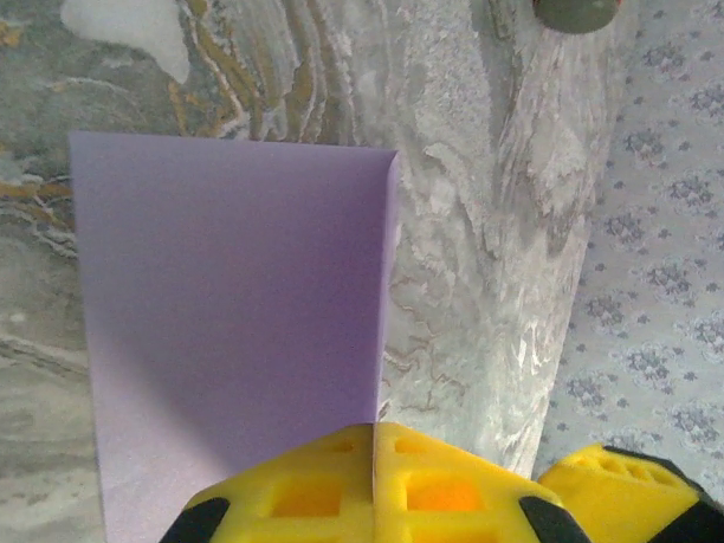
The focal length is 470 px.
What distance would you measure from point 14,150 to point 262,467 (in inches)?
2.31

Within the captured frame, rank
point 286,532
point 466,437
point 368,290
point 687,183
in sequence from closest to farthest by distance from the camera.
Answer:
point 286,532 < point 368,290 < point 466,437 < point 687,183

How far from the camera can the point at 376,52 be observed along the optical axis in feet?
0.431

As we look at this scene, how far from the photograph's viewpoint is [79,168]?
0.072 metres

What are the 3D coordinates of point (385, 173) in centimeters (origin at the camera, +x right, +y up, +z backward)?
(0.7, 3.0, -14.4)

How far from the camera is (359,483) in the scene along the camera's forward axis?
6.7cm

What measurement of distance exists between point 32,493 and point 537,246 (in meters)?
0.334

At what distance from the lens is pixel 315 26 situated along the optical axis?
109 mm

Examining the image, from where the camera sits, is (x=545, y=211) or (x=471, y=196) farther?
(x=545, y=211)

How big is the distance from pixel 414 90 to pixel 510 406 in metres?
0.306

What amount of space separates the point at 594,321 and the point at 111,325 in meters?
0.645

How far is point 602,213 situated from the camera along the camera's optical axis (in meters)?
0.619

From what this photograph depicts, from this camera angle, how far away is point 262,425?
0.118 metres

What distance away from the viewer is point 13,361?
2.78 inches

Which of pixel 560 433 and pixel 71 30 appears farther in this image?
pixel 560 433

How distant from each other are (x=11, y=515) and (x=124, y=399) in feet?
0.076

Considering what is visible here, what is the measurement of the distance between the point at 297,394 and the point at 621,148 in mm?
635

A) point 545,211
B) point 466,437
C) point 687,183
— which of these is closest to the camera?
point 466,437

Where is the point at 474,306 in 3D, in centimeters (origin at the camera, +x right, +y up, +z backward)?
(6.1, -1.9, -25.1)

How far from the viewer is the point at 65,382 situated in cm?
7.8

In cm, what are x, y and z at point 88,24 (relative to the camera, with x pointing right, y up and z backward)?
(-4.1, 3.7, -7.0)

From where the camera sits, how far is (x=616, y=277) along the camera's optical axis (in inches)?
23.82

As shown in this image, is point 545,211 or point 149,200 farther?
point 545,211
